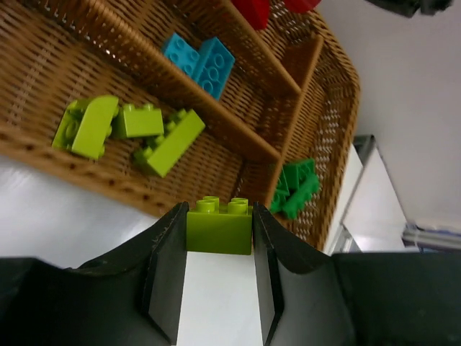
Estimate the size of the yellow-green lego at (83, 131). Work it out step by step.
Actual span: about 3.9 cm
Endpoints: (76, 152), (95, 98)
Span in pixels = sqrt((95 - 76)^2 + (152 - 98)^2) = 57 px
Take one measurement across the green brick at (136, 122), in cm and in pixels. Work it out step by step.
Actual span: about 2.2 cm
Endpoints: (135, 108), (138, 136)
Span in pixels = sqrt((138 - 135)^2 + (136 - 108)^2) = 28 px
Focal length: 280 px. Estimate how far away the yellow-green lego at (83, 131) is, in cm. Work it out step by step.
Depth = focal length * actual span / span in pixels = 280 * 3.9 / 57 = 19.2 cm
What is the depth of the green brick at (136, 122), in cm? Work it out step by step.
Depth = focal length * actual span / span in pixels = 280 * 2.2 / 28 = 22.0 cm
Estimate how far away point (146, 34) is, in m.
0.251
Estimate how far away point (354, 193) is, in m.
0.537
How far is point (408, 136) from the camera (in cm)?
52.7
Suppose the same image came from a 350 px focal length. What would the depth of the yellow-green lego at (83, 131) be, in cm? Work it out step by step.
Depth = focal length * actual span / span in pixels = 350 * 3.9 / 57 = 23.9 cm
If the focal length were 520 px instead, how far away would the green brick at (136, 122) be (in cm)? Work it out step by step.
Depth = focal length * actual span / span in pixels = 520 * 2.2 / 28 = 40.9 cm
